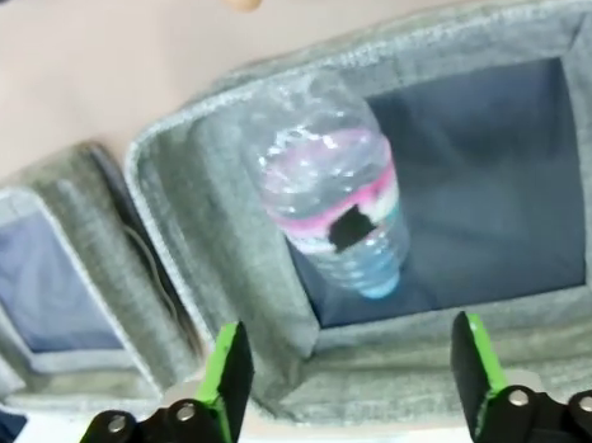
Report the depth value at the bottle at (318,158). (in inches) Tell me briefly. The bottle at (318,158) has a depth from the camera of 7.6 inches.
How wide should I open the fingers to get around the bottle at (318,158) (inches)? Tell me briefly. A gripper closing on the bottle at (318,158) needs an opening of about 2.4 inches.
